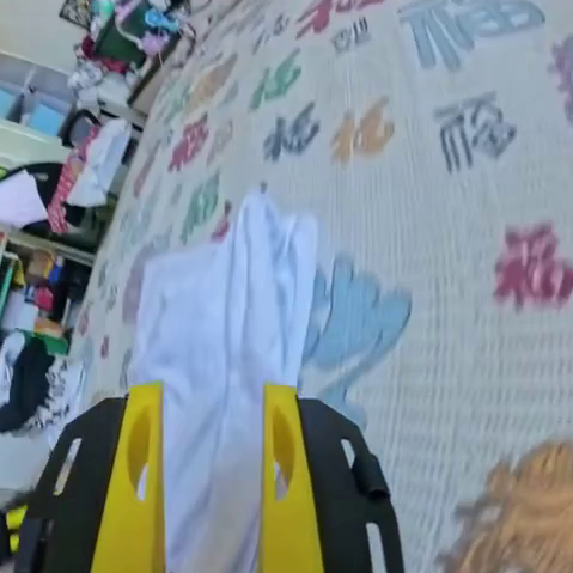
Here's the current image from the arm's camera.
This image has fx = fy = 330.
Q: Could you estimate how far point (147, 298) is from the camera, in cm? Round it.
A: 52
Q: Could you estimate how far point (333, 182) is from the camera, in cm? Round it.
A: 31
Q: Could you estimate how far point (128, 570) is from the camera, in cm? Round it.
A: 4
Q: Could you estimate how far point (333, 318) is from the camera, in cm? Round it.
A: 25
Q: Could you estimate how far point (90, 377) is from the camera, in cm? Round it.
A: 65
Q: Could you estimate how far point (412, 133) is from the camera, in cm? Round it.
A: 27
